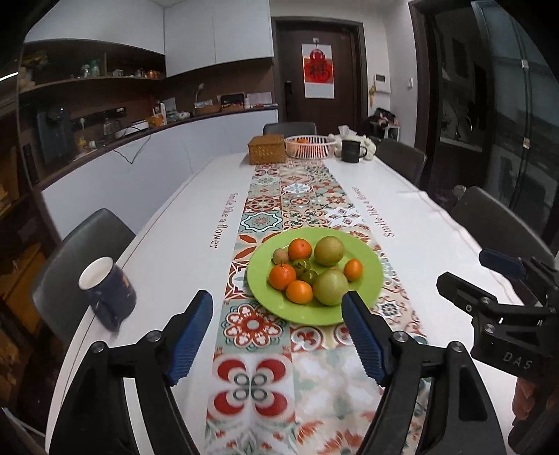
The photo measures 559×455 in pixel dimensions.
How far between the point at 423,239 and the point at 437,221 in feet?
0.402

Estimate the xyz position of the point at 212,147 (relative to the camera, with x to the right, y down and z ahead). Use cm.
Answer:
(-62.1, -86.2, 186.6)

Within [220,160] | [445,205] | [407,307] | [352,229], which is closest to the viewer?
[407,307]

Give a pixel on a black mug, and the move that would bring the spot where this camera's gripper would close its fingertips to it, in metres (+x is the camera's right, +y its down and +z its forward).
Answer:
(352,151), offset (0.329, -0.414, 0.715)

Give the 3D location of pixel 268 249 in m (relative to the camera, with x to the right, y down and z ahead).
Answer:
(-0.015, 0.021, 0.386)

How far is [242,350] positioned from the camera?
0.813ft

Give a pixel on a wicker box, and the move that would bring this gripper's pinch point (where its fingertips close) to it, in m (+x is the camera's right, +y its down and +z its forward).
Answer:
(267, 149), offset (-0.040, -0.414, 0.742)

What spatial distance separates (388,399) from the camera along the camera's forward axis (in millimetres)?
46

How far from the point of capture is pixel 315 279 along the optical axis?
1.010 ft

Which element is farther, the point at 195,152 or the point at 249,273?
the point at 195,152

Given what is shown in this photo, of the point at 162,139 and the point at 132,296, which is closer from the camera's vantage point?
the point at 132,296

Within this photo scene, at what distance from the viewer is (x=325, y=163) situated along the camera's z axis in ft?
2.868

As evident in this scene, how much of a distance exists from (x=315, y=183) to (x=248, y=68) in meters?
1.848

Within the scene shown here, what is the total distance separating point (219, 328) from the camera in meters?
0.277

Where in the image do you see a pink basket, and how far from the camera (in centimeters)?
(309, 146), 88.4 centimeters

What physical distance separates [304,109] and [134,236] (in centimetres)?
223.0

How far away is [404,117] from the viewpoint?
1617 millimetres

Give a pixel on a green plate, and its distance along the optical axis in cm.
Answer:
(367,280), 30.9 cm

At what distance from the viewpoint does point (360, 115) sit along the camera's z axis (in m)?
1.984

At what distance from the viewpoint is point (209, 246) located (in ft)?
1.437

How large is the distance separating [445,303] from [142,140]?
1.605 meters

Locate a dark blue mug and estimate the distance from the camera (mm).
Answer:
[108, 291], 247 mm
